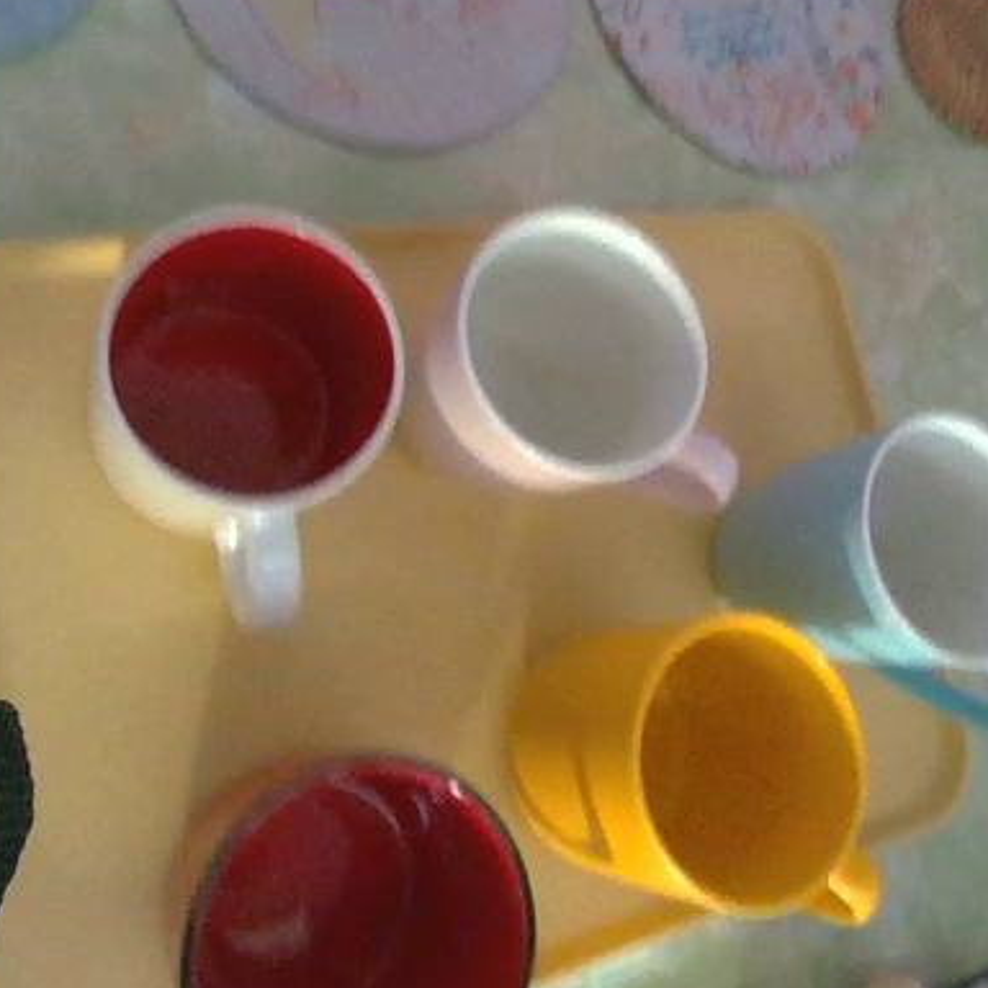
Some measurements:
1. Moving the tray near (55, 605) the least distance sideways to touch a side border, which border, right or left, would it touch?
left
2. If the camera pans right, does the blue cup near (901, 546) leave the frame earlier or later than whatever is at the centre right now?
later
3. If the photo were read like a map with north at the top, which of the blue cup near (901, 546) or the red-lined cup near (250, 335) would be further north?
the red-lined cup
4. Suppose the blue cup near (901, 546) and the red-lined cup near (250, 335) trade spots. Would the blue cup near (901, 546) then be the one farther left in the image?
yes
